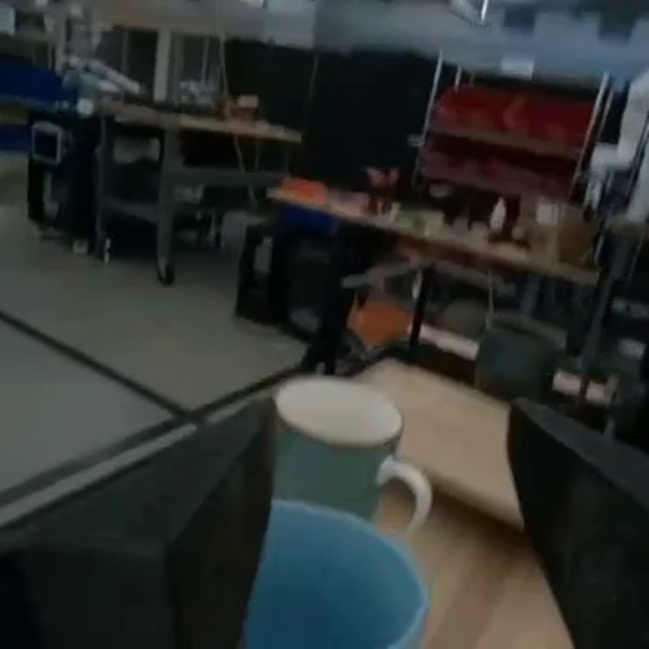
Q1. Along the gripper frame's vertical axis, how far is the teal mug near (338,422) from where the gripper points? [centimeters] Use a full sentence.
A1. The up/down offset of the teal mug near (338,422) from the tool axis, in the tool frame, is 14.0 centimeters down.

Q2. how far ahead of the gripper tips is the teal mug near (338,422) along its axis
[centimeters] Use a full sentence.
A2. Ignoring sideways offset, the teal mug near (338,422) is ahead of the fingertips along the approach axis by 25.9 centimeters.

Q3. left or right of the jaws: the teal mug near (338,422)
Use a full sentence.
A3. Measured against the claw, the teal mug near (338,422) lies left.

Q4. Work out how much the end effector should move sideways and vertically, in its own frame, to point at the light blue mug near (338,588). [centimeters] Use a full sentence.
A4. In the tool frame, pointing the fingers straight at the light blue mug near (338,588) calls for a shift of 1.5 centimeters left and 11.8 centimeters down.

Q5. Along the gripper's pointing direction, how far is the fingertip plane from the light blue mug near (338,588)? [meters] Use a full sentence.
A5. The light blue mug near (338,588) lies ahead of the gripper tips, along the gripper axis, by 0.084 meters.

